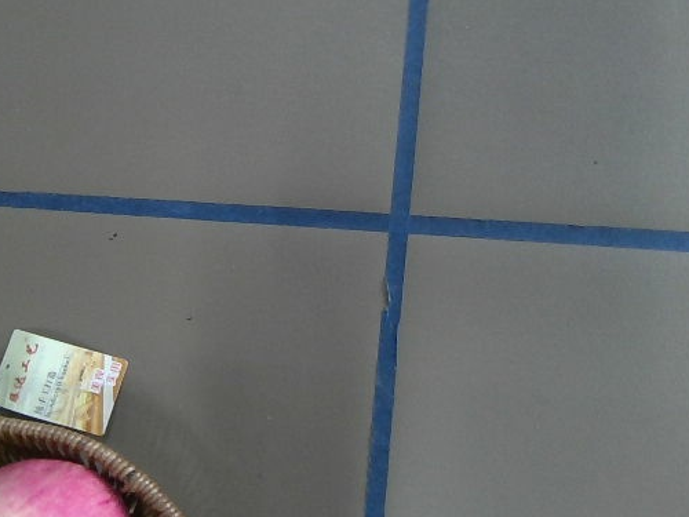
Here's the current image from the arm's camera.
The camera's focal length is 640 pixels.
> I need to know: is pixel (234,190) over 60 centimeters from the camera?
No.
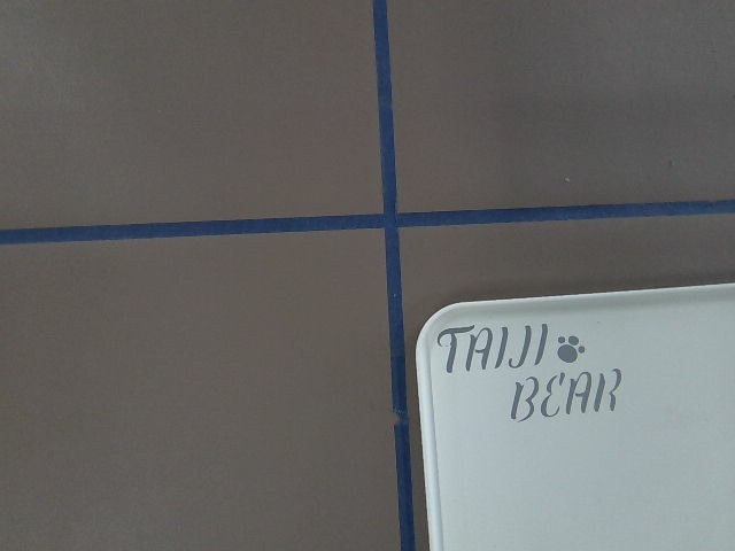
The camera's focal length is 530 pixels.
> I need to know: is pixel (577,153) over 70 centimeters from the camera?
No.
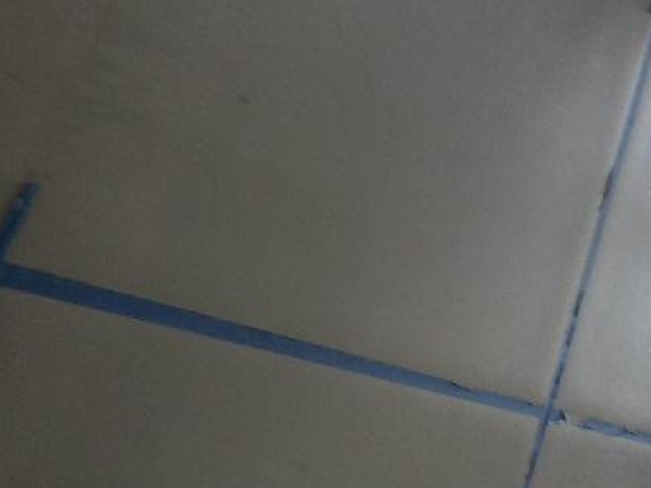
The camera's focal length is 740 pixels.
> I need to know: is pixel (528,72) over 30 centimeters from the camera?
Yes.
